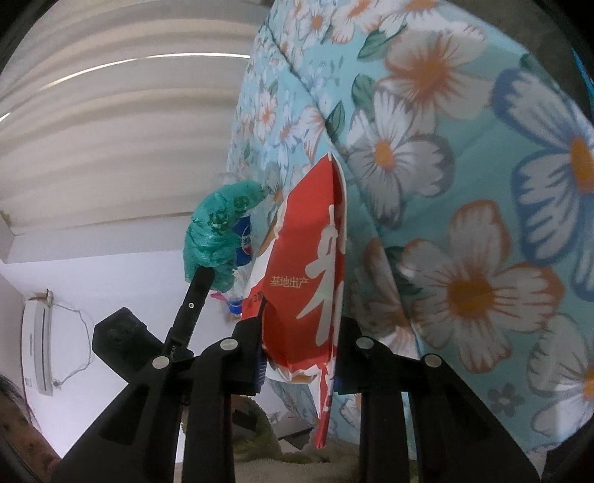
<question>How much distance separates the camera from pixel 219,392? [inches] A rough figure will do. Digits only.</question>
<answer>2</answer>
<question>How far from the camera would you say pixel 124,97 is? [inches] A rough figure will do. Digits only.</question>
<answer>26</answer>
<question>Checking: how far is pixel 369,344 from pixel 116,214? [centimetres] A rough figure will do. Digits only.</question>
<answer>162</answer>
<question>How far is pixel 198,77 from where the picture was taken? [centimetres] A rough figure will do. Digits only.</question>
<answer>76</answer>
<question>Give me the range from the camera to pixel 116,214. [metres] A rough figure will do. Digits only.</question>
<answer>1.15</answer>
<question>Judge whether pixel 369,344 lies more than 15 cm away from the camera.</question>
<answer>No.</answer>
